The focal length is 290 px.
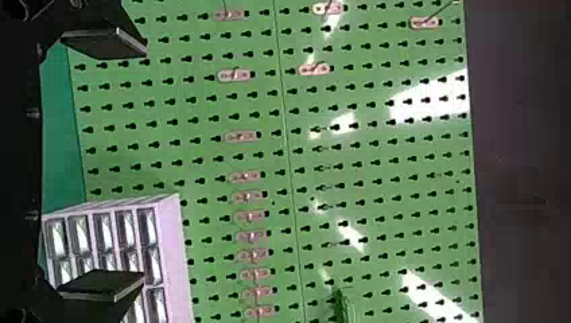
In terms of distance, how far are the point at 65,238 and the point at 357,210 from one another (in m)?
0.64

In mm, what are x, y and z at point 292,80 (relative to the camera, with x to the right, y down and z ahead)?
(20, -207, 721)

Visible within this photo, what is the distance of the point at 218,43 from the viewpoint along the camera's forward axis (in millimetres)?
703

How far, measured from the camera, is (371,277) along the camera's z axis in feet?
2.50

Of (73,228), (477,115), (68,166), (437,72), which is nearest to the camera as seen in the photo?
(73,228)

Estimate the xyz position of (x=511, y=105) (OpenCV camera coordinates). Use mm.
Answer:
(669, -171, 850)

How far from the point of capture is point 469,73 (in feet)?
2.76

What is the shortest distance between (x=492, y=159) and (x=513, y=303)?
0.45 m

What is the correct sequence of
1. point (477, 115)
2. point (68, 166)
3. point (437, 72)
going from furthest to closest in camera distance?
1. point (477, 115)
2. point (437, 72)
3. point (68, 166)

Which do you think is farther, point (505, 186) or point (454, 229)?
point (505, 186)

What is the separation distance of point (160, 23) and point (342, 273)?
0.77 meters

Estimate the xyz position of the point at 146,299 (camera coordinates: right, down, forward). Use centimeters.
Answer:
(-26.9, 26.4, 55.9)

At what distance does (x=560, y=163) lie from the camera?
2.856 feet

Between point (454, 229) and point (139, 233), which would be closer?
point (139, 233)

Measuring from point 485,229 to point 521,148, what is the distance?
0.26 m

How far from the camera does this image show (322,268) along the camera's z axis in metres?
0.75

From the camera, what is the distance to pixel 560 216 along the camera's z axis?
34.67 inches

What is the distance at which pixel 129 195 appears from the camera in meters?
0.70

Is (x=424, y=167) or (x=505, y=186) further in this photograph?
(x=505, y=186)

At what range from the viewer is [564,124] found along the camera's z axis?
0.87m

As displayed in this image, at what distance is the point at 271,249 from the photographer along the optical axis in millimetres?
737

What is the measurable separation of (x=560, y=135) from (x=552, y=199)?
19.7cm

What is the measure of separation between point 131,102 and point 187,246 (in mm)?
379
